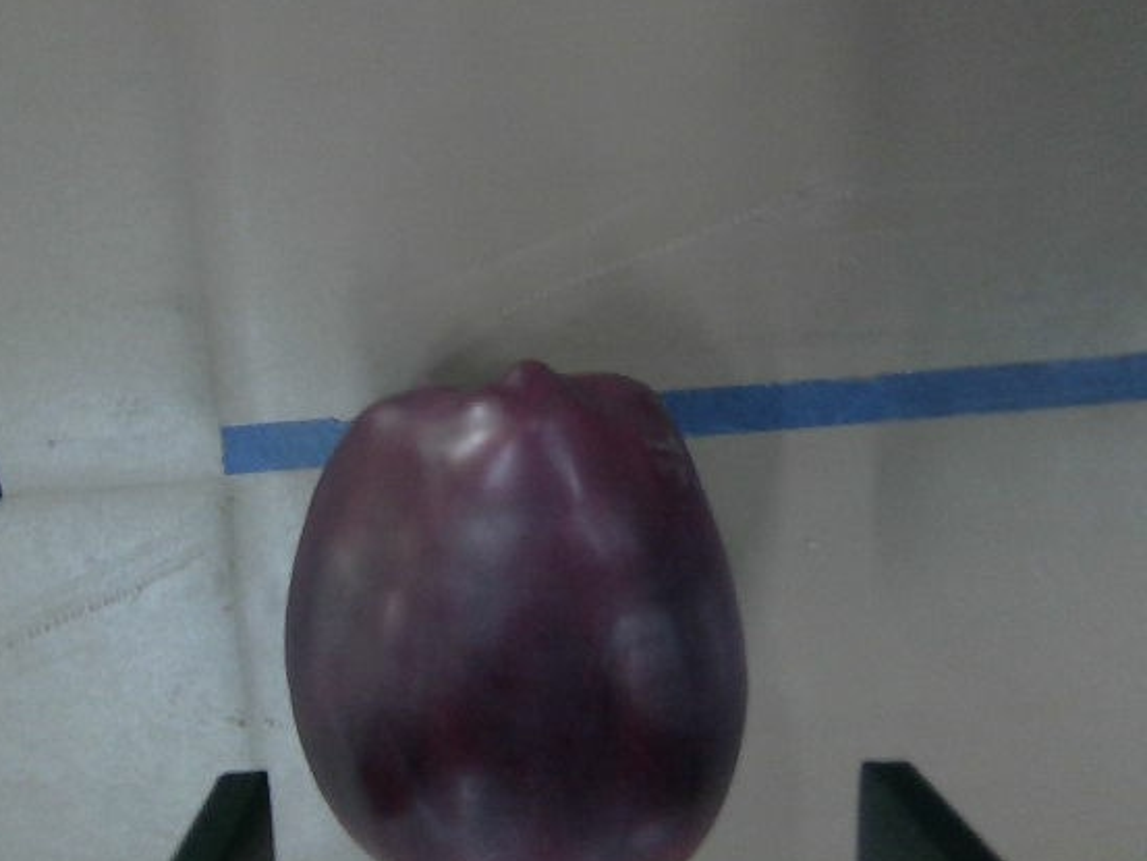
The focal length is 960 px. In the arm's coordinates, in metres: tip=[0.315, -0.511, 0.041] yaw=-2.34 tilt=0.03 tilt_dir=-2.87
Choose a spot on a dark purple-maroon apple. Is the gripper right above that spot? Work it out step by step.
Dark purple-maroon apple: at (517, 658)
Spot straight below the gripper: (558, 787)
Gap right in the image ≈ -0.007 m
Gap up in the image ≈ 0.026 m
Image right, in the arm's axes = (cos(yaw), sin(yaw)) = (cos(-2.34), sin(-2.34)) = (-0.696, -0.718)
Image up, in the arm's axes = (-sin(yaw), cos(yaw)) = (0.718, -0.696)
Move = gap right × image right + gap up × image up = -0.007 × (-0.696, -0.718) + 0.026 × (0.718, -0.696) = (0.024, -0.013) m
Goal = tip + move = (0.315, -0.511) + (0.024, -0.013) = (0.339, -0.524) m
Length of the move = √(0.024² + (-0.013)²) = 0.027 m
Lined up (within 0.02 m)? 0.027 ≥ 0.02, so no
